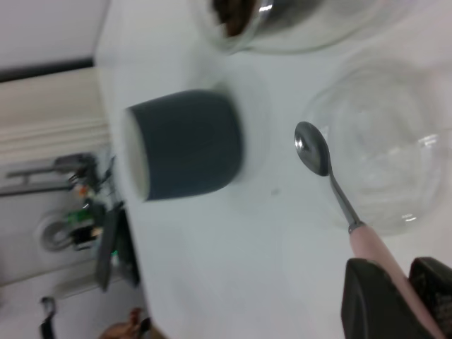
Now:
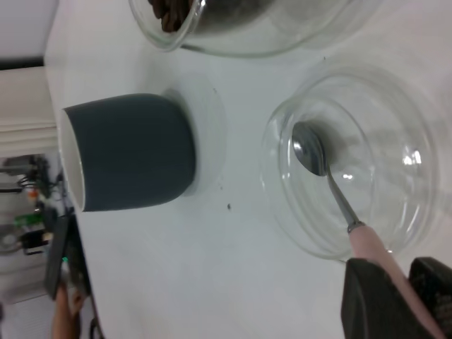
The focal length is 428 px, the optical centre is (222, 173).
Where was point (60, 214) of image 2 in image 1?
[108, 209]
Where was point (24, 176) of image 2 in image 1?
[73, 174]
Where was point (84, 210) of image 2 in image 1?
[147, 199]
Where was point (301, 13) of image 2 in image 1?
[343, 10]
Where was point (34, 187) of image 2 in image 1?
[84, 184]
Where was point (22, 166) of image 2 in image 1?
[72, 164]
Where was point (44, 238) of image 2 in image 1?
[93, 233]
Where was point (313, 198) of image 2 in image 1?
[356, 178]
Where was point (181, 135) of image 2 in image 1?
[230, 127]
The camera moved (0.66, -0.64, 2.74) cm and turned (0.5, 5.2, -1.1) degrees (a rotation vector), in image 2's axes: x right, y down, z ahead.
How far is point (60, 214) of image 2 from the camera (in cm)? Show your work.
In image 1: (108, 209)
Lens distortion: small
Without the rotation = (108, 209) rotated by (-0.5, -5.2, 1.1) degrees = (64, 211)
Shift in x = 64 − 60 = 4 px, too small to triangulate
Estimated depth ≈ 164.8 cm
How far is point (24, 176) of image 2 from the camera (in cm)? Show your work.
In image 1: (73, 174)
Lens distortion: small
Without the rotation = (73, 174) rotated by (-0.5, -5.2, 1.1) degrees = (28, 174)
Shift in x = 28 − 24 = 4 px, too small to triangulate
Estimated depth ≈ 212.0 cm
